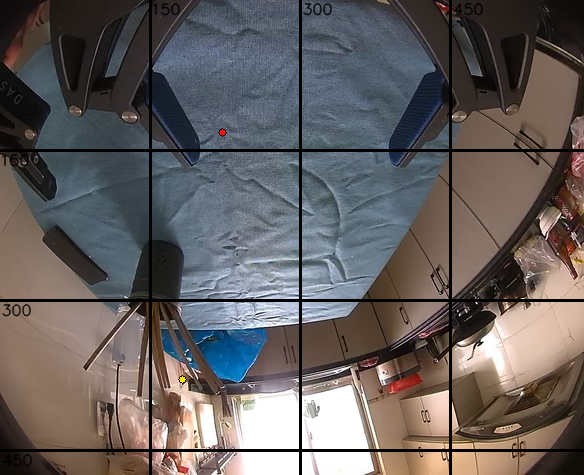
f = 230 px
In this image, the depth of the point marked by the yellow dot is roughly 101.1cm.
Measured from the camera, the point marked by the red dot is 20.7cm away.
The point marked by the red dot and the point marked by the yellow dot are 141.8cm apart.
